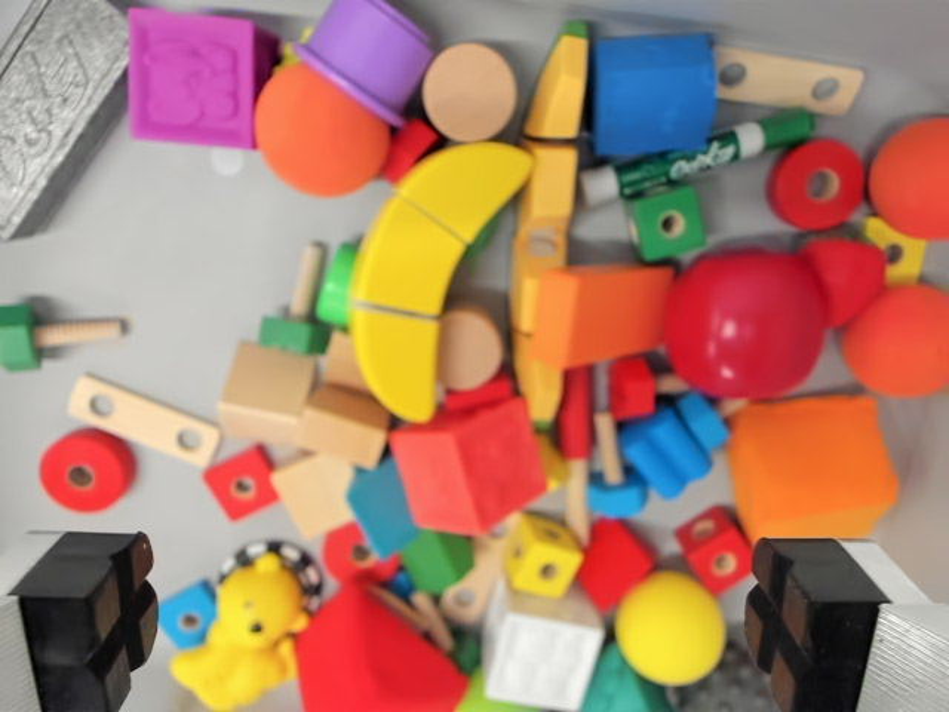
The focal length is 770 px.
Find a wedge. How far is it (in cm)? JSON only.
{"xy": [598, 313], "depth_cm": 36.8}
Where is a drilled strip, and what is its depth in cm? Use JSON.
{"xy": [786, 80], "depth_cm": 38.7}
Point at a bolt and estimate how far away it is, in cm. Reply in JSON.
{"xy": [51, 337], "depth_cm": 40.6}
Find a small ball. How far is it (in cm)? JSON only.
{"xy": [670, 628], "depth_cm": 42.4}
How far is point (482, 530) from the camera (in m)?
0.375
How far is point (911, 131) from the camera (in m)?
0.376
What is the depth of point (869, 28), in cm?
32.7
